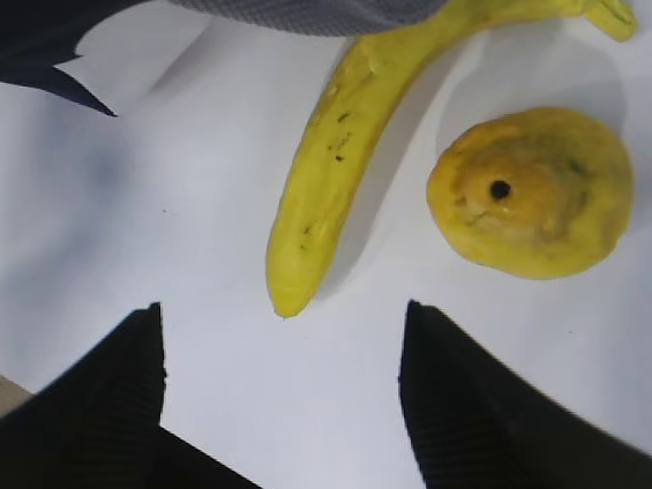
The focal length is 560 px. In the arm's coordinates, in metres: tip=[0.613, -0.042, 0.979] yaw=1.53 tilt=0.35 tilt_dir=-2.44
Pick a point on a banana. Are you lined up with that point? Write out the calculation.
Banana: at (371, 80)
Going straight down, the gripper lands at: (352, 225)
Gap right in the image: about 0.008 m
Gap up in the image: about 0.065 m
Image right, in the arm's axes = (cos(yaw), sin(yaw)) = (cos(1.53), sin(1.53)) = (0.041, 0.999)
Image up, in the arm's axes = (-sin(yaw), cos(yaw)) = (-0.999, 0.041)
Move = gap right * image right + gap up * image up = 0.008 * (0.041, 0.999) + 0.065 * (-0.999, 0.041) = (-0.065, 0.011) m
Target = tip + move = (0.613, -0.042) + (-0.065, 0.011) = (0.548, -0.031) m
Length of the move = sqrt((-0.065)^2 + 0.011^2) = 0.066 m
Lined up (within 0.02 m)? 0.066 >= 0.02, so no
